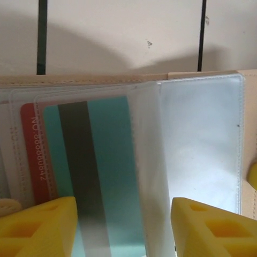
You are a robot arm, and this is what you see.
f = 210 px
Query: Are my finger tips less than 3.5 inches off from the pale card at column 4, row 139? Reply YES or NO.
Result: YES.
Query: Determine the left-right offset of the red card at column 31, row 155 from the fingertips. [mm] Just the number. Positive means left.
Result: 38
